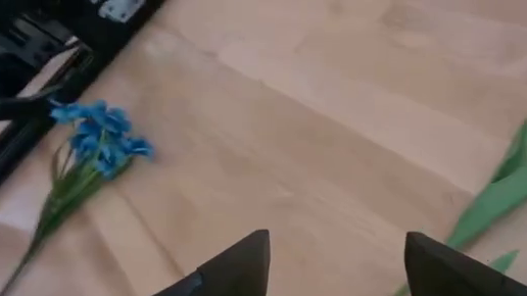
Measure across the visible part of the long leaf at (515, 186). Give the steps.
Physical size ≈ 1.6 cm
Opposite edges: (508, 176), (525, 199)
Apparent size = sqrt((525 - 508)^2 + (199 - 176)^2) = 29 px
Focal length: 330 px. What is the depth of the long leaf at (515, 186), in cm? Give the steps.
Distance from the camera = focal length * physical size / apparent size = 330 * 1.6 / 29 = 18.2 cm
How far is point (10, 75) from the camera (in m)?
2.10
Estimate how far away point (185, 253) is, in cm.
29.8
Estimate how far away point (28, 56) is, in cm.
211.6
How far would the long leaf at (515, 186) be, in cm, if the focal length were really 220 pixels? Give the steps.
Distance from the camera = focal length * physical size / apparent size = 220 * 1.6 / 29 = 12.1 cm
